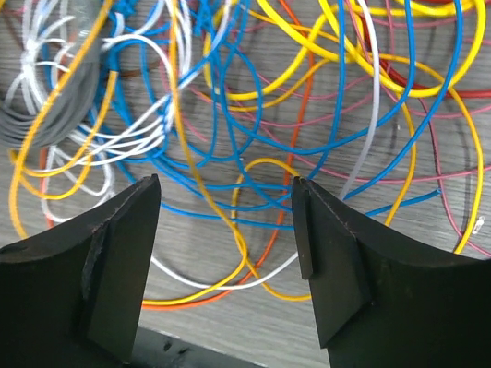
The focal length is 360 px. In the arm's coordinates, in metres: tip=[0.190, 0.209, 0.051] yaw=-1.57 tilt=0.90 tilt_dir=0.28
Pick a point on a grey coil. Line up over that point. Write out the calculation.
Grey coil: pixel (6, 125)
Going straight down, the gripper lands at: (248, 181)
Gap right in the picture ≈ -0.141 m
Gap up in the picture ≈ 0.028 m
Picture right, in the arm's axes = (cos(yaw), sin(yaw)) = (cos(-1.57), sin(-1.57)) = (0.001, -1.000)
Picture up, in the arm's axes = (-sin(yaw), cos(yaw)) = (1.000, 0.001)
Move = gap right × picture right + gap up × picture up = -0.141 × (0.001, -1.000) + 0.028 × (1.000, 0.001) = (0.028, 0.141) m
Goal = tip + move = (0.190, 0.209) + (0.028, 0.141) = (0.218, 0.350) m
Length of the move = √(0.028² + 0.141²) = 0.144 m
Lined up already (within 0.02 m)? 0.144 ≥ 0.02, so no
